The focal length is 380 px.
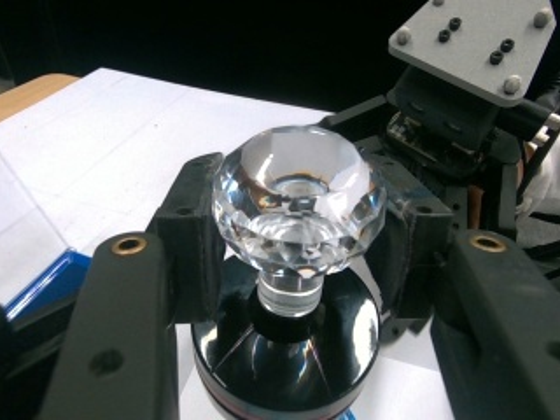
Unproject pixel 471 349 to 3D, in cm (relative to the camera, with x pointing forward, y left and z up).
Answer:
(6.7, -3.4, -2.5)

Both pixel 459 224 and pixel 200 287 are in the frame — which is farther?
pixel 459 224

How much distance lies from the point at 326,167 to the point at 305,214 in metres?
0.012

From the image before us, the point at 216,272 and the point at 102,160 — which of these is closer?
the point at 216,272

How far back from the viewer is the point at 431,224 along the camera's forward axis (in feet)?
0.258

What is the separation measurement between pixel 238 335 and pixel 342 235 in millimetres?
48

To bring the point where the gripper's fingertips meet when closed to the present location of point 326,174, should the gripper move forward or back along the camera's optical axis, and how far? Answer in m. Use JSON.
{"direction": "back", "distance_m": 0.025}

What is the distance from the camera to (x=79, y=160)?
0.386 metres

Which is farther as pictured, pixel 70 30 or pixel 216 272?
pixel 70 30

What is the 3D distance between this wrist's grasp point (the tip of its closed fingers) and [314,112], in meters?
0.433

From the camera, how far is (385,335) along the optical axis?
0.167m

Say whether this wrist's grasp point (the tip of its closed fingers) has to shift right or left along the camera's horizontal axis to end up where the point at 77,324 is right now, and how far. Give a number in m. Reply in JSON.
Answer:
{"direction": "left", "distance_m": 0.032}

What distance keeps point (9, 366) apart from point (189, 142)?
1.287 feet

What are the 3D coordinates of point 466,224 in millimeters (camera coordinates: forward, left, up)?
(183, -89, -7)

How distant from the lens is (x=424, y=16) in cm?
15.9

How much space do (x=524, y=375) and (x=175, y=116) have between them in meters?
0.479

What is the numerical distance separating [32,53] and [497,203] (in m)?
1.335

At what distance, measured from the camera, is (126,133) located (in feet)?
1.423

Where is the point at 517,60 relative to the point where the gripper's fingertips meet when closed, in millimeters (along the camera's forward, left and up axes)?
(37, -88, 52)

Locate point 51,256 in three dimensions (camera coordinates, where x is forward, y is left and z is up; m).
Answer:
(0.284, 0.175, -0.035)

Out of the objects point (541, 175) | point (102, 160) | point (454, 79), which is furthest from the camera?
point (102, 160)

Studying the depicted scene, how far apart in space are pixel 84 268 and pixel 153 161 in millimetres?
162

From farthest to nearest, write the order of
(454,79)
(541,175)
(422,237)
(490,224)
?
(541,175), (490,224), (454,79), (422,237)

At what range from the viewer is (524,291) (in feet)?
0.205

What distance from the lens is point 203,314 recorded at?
84 mm

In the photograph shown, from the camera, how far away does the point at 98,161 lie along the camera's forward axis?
38.6 centimetres

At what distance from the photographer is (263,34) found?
2.610 feet
